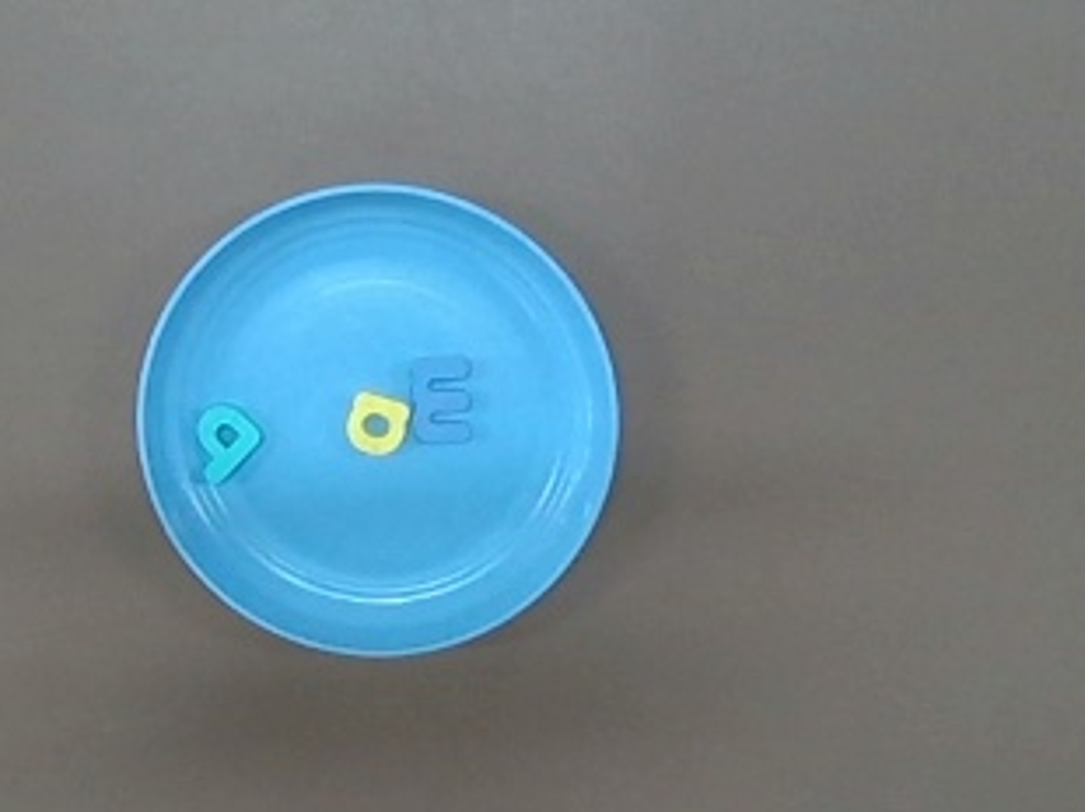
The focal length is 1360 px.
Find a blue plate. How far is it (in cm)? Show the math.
Pixel: (379, 376)
Edges: (138, 420), (617, 420)
Apparent size = 617 - 138 = 479 px
True size ≈ 19.7 cm
Depth = focal length * true size / apparent size = 1360 * 19.7 / 479 = 55.9 cm
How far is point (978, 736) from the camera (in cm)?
60.8
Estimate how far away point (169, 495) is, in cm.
56.8
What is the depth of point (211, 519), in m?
0.578
